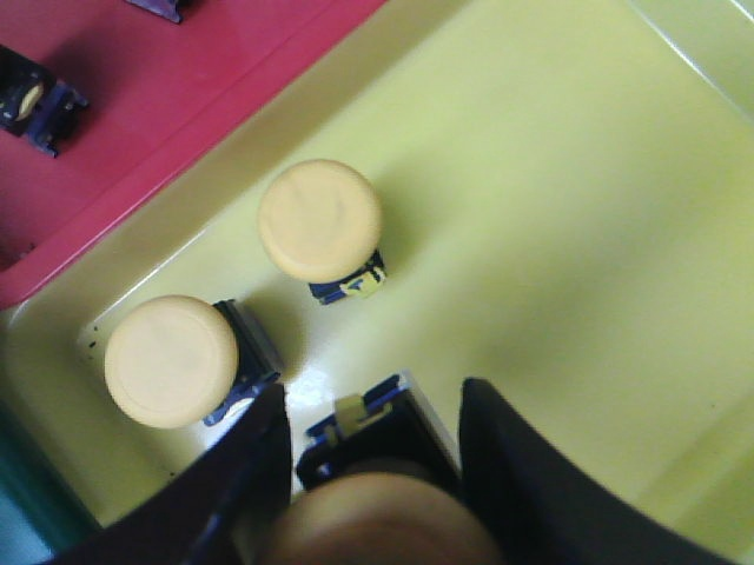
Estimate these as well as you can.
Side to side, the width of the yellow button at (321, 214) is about 3.8 cm.
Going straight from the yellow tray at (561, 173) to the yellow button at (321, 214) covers 12.5 cm.
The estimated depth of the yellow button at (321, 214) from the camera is 17.7 cm.
